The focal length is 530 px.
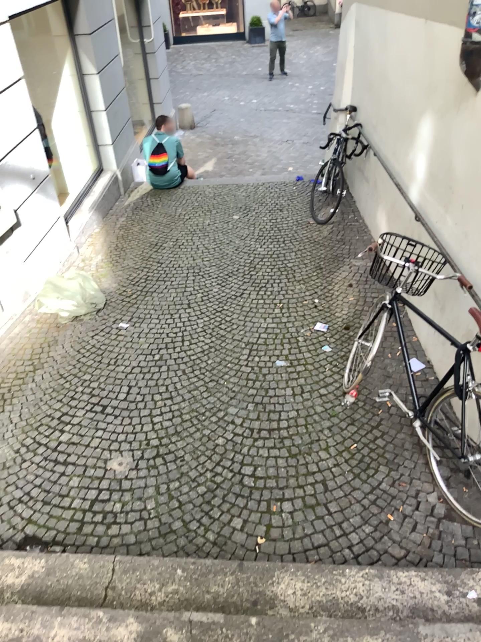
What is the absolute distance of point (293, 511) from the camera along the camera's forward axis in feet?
9.00

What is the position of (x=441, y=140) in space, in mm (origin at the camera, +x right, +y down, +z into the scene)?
(1230, -1059, 3254)

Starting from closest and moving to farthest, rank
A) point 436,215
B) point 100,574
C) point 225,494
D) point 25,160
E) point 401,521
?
1. point 100,574
2. point 401,521
3. point 225,494
4. point 436,215
5. point 25,160

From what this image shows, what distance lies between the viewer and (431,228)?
3.56m

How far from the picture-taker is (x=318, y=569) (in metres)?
2.36

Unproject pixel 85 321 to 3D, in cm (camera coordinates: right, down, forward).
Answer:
(-124, 6, 430)

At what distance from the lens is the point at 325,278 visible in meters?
4.75

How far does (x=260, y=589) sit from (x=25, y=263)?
319 cm

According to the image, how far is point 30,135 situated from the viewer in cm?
427

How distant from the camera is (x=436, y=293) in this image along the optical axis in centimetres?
348

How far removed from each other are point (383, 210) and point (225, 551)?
3.16 metres

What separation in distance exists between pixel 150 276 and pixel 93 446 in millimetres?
2061

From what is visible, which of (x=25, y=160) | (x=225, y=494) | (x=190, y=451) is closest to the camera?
(x=225, y=494)

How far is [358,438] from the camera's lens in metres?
3.12

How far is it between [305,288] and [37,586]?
3.10 meters

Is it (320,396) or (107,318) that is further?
(107,318)

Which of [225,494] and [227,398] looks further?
[227,398]

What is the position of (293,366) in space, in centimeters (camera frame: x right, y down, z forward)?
(38, 37, 375)

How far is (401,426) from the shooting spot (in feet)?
10.4

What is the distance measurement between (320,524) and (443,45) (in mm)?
2774

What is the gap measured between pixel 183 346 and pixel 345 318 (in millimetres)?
1295

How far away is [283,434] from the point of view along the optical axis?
321 cm

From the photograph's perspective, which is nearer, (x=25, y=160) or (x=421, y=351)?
(x=421, y=351)
